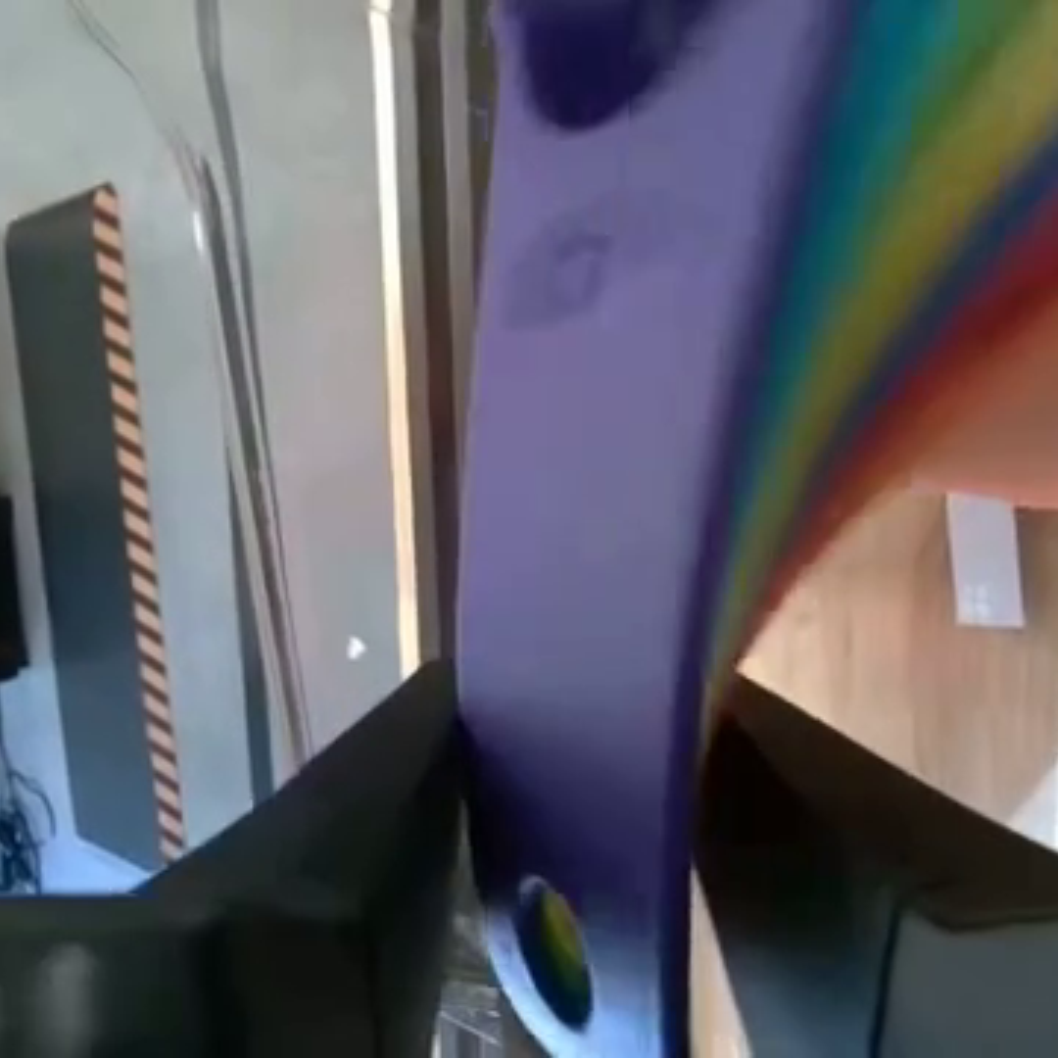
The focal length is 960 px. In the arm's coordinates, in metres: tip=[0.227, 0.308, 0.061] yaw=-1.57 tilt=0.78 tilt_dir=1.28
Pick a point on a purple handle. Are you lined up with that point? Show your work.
Purple handle: pixel (642, 204)
Going straight down, the gripper lands at: (838, 608)
Offset right in the image ≈ 0.026 m (as if seen from straight overhead; perspective puts the point's pixel left of the landing spot)
Offset up in the image ≈ 0.048 m
Image right, in the arm's axes = (cos(yaw), sin(yaw)) = (cos(-1.57), sin(-1.57)) = (0.001, -1.000)
Image up, in the arm's axes = (-sin(yaw), cos(yaw)) = (1.000, 0.001)
Move = offset right × image right + offset up × image up = 0.026 × (0.001, -1.000) + 0.048 × (1.000, 0.001) = (0.048, -0.026) m
New position = tip + move = (0.227, 0.308) + (0.048, -0.026) = (0.275, 0.282) m
Length of the move = √(0.048² + (-0.026)²) = 0.055 m
Lined up (within 0.02 m)? 0.055 ≥ 0.02, so no
